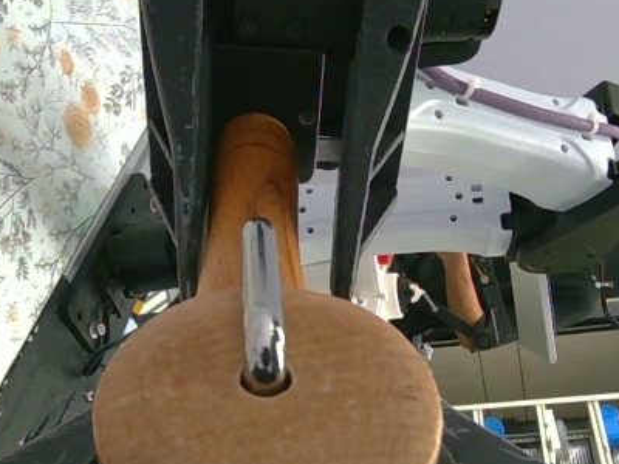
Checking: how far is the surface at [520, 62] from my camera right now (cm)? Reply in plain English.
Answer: 78.8 centimetres from the camera.
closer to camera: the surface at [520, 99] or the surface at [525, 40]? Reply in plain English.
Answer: The surface at [520, 99], it seems.
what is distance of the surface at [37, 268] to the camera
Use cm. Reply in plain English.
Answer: Somewhere near 49.5 centimetres.
